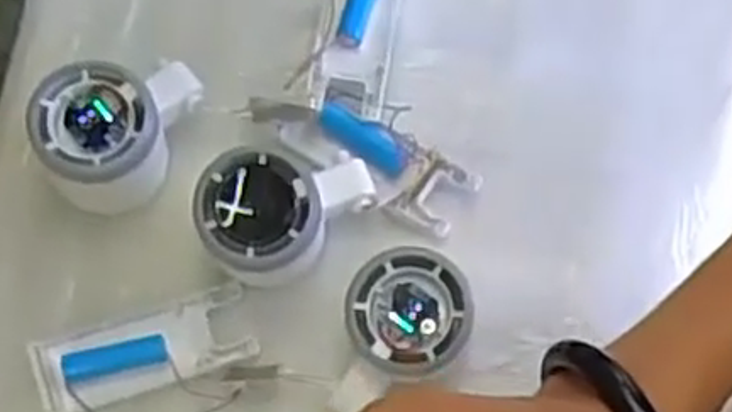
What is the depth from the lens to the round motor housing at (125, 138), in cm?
54.0
